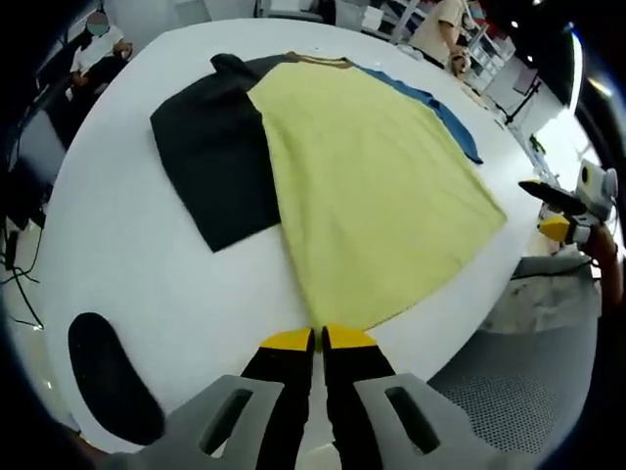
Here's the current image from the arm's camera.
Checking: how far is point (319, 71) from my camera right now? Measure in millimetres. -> 261
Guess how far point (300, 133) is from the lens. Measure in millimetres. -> 183
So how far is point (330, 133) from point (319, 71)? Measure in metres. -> 0.172
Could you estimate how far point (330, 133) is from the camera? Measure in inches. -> 7.8
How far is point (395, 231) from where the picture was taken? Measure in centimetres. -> 17.1
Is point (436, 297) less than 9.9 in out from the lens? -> Yes
